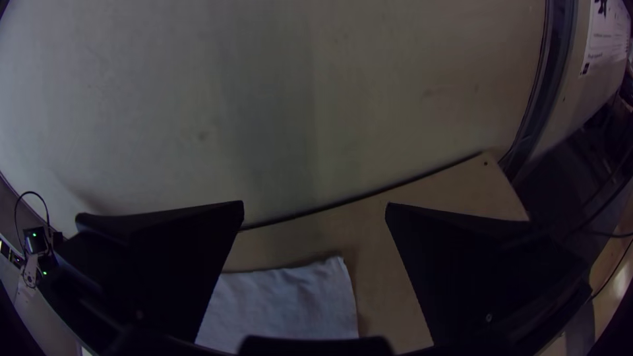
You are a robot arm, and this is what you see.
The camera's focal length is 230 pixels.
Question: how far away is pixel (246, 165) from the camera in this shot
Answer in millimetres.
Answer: 272

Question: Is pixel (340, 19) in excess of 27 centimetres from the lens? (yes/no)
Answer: No

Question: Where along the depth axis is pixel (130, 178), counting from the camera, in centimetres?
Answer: 26

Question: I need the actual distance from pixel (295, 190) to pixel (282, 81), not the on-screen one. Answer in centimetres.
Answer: 17

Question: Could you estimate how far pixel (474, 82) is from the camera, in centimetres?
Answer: 22

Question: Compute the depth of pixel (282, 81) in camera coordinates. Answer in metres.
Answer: 0.20

